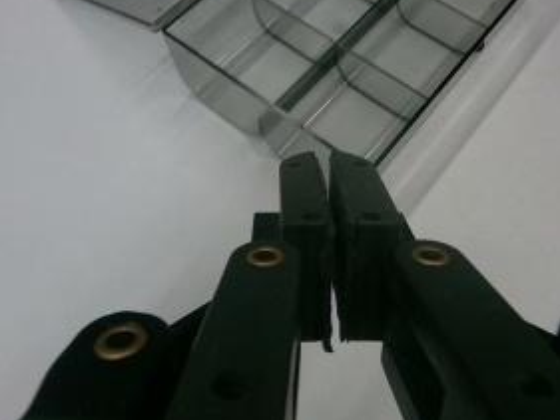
The spot at x=180, y=233 appears at a camera distance of 215mm.
From the viewpoint of this photo, the spot at x=174, y=277 is 207mm away.
Relative to the camera, the spot at x=10, y=377 sits at a depth of 193mm.
Seen from the camera, the spot at x=281, y=16 lies at a depth of 236mm.
The direct distance between the spot at x=168, y=307 and the spot at x=174, y=277 works out to 14mm.
